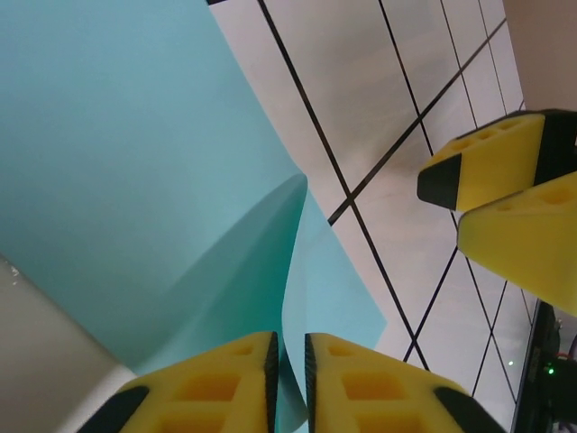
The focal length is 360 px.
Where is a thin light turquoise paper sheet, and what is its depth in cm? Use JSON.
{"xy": [160, 214], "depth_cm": 10.8}
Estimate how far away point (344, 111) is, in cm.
17.7
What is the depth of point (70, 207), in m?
0.09
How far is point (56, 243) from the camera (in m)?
0.09
